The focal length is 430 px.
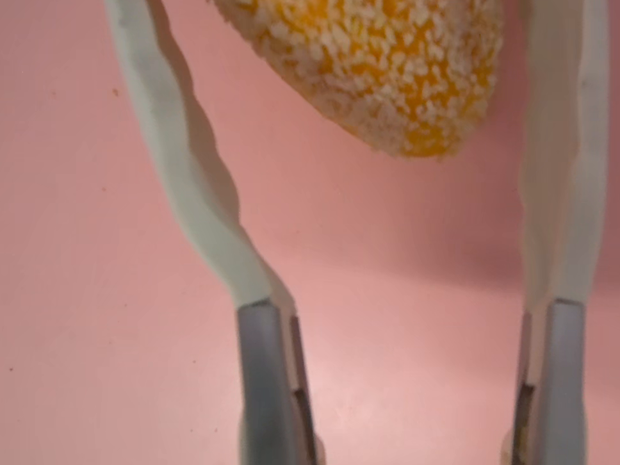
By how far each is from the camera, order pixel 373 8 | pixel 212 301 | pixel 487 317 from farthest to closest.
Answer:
pixel 212 301 > pixel 487 317 > pixel 373 8

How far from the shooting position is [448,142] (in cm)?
9.8

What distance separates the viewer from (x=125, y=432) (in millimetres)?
183

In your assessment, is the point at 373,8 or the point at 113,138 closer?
the point at 373,8

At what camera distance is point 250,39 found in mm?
92

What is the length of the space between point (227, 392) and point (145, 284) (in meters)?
0.046

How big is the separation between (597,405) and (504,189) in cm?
7.5

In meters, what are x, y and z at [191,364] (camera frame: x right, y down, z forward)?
(-0.039, 0.044, 0.168)

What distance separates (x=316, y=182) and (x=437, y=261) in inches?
1.77

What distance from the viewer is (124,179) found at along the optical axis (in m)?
0.162

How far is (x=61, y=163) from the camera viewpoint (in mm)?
169

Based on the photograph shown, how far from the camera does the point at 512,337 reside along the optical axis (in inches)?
5.02

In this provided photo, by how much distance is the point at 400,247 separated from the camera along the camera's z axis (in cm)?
13.5

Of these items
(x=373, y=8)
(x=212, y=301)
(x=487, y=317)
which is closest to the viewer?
(x=373, y=8)

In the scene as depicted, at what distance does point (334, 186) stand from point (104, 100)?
0.255 feet

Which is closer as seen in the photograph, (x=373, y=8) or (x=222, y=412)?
(x=373, y=8)

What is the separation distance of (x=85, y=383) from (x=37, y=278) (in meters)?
0.039

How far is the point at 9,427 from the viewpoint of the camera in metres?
0.199

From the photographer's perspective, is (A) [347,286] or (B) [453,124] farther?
(A) [347,286]

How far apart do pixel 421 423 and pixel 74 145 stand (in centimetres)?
14.4

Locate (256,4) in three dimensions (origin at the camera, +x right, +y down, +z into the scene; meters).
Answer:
(-0.008, -0.038, 0.084)

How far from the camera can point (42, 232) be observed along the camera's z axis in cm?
17.7

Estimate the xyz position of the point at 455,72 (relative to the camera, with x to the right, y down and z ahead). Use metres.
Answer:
(0.030, -0.031, 0.085)
